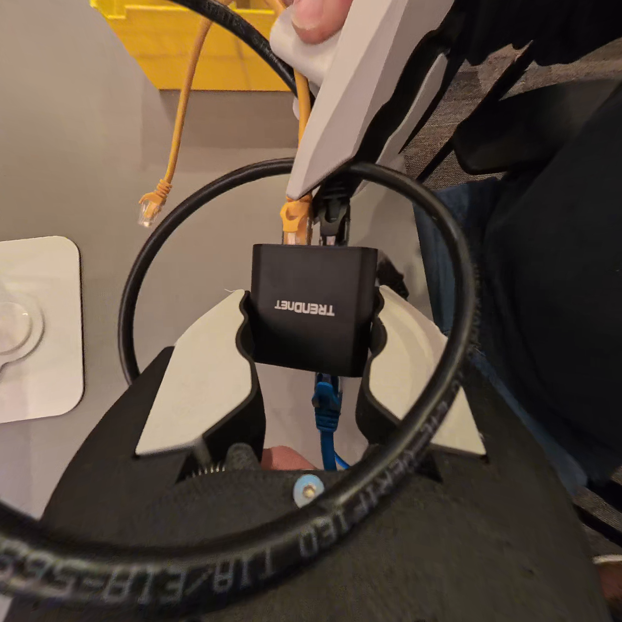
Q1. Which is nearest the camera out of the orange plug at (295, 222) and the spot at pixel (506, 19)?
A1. The orange plug at (295, 222).

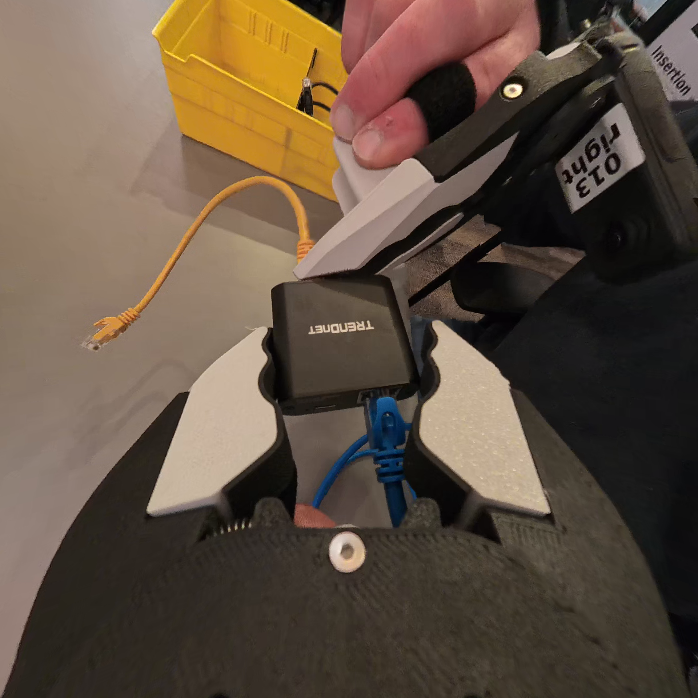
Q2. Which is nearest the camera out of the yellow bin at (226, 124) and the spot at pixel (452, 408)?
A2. The spot at pixel (452, 408).

